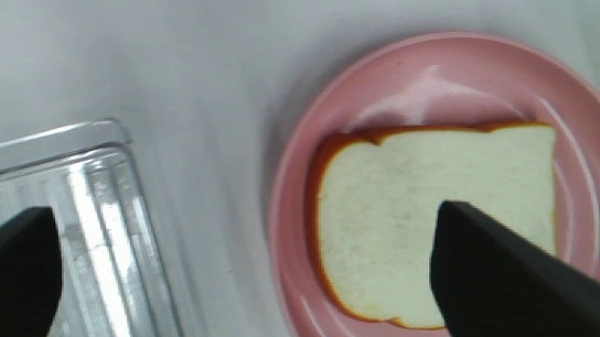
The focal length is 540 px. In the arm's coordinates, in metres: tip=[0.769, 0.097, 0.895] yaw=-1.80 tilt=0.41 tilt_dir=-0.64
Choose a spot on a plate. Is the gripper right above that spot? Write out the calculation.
Plate: at (453, 78)
Where the gripper would land: (182, 161)
Gap right in the picture ≈ 0.147 m
Gap up in the picture ≈ 0.047 m
Picture right, in the arm's axes = (cos(yaw), sin(yaw)) = (cos(-1.80), sin(-1.80)) = (-0.227, -0.974)
Picture up, in the arm's axes = (-sin(yaw), cos(yaw)) = (0.974, -0.227)
Move = gap right × picture right + gap up × picture up = 0.147 × (-0.227, -0.974) + 0.047 × (0.974, -0.227) = (0.012, -0.154) m
New position = tip + move = (0.769, 0.097) + (0.012, -0.154) = (0.781, -0.057) m
Length of the move = √(0.012² + (-0.154)²) = 0.154 m
Lined up (within 0.02 m)? 0.154 ≥ 0.02, so no
